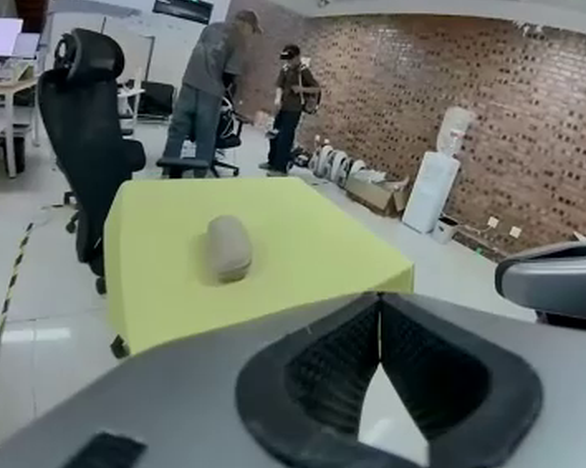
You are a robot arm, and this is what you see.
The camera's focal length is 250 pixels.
the low hump located at (227, 247) distance from lens (cm): 48
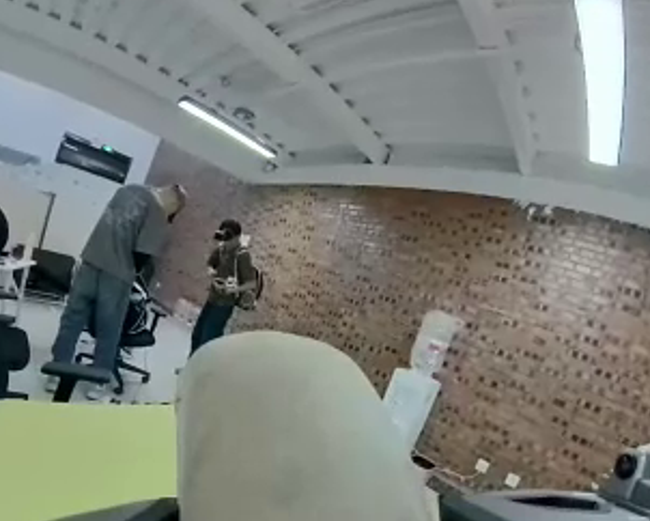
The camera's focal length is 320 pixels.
the brick wall located at (586, 343) distance from lens (cm): 190
